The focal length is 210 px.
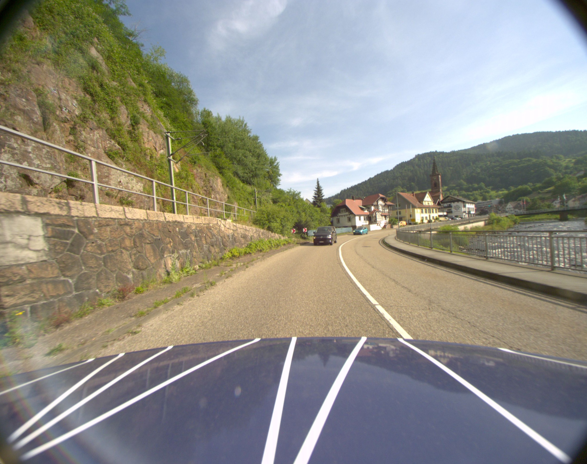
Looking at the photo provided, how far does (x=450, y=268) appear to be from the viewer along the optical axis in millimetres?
8555

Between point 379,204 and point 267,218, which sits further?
point 379,204

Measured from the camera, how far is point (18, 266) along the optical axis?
10.1 feet

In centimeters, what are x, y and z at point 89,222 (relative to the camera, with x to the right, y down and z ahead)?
(-431, -24, 433)

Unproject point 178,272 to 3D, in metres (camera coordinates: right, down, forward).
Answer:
(-3.84, 1.25, 6.82)

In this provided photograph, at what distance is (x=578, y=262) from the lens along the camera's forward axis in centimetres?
557

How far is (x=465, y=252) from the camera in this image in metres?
9.94

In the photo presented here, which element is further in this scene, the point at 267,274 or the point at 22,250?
the point at 267,274

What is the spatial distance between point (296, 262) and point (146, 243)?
6.94 meters

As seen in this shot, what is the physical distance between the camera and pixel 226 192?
106 ft

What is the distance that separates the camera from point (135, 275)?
514cm

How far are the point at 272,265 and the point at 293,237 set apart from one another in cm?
1658

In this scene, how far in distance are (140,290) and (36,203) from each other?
7857mm

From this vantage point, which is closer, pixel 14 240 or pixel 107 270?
pixel 14 240

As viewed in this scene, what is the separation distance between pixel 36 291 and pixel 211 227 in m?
6.96

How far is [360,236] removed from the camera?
35.9m

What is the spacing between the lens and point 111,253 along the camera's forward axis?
4.68m

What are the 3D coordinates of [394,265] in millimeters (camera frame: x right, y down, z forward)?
(4846, 1488, 9988)

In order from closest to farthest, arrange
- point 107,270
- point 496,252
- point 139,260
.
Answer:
point 107,270 < point 139,260 < point 496,252

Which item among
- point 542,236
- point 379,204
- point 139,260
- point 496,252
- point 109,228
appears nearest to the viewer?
point 109,228

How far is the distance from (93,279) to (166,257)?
2.30m

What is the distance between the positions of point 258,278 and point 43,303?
5042 millimetres

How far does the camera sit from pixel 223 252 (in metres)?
10.4
